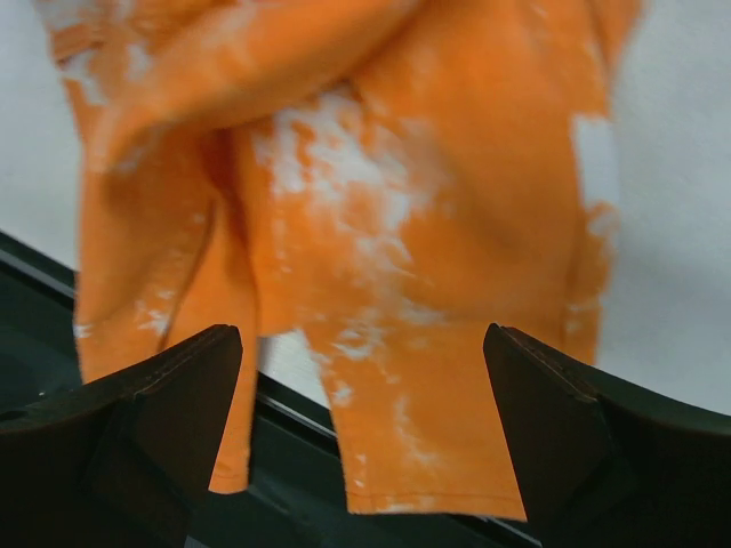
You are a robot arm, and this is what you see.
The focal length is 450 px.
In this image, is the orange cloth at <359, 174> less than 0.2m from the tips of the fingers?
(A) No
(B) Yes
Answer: B
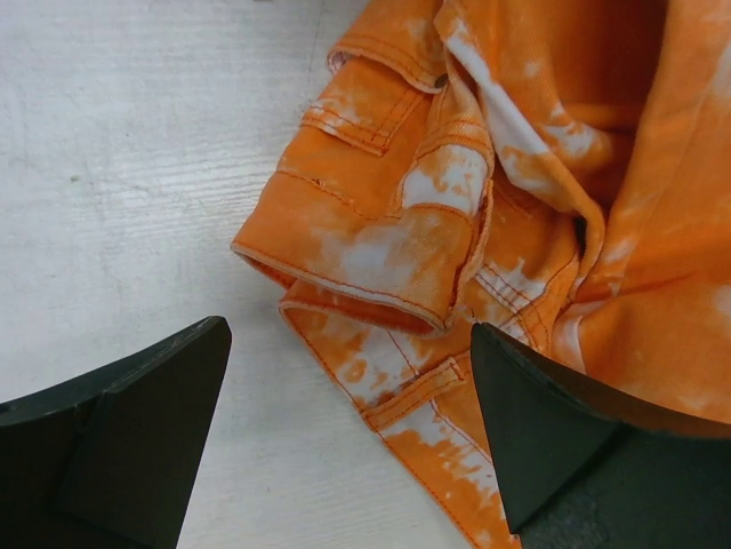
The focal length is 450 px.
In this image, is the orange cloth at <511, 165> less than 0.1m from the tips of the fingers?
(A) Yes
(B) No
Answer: A
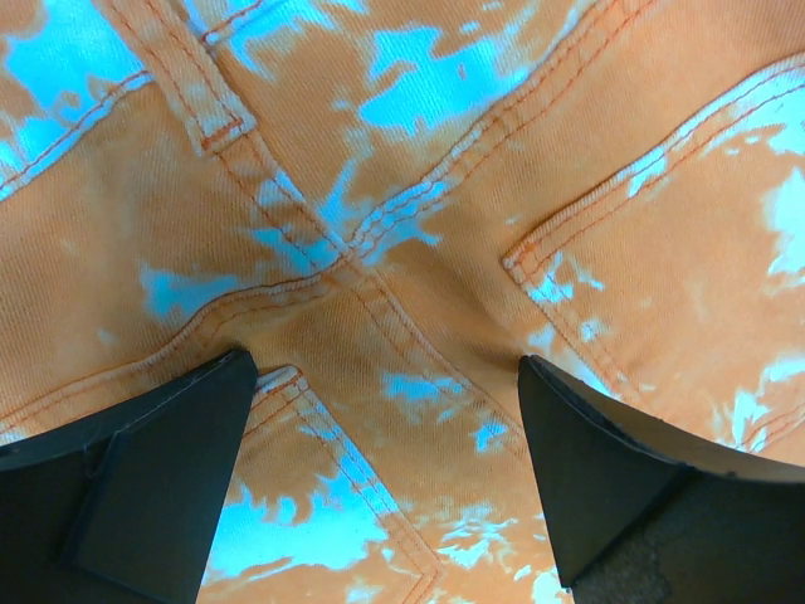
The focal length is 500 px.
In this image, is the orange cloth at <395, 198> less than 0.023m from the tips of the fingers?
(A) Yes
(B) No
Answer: B
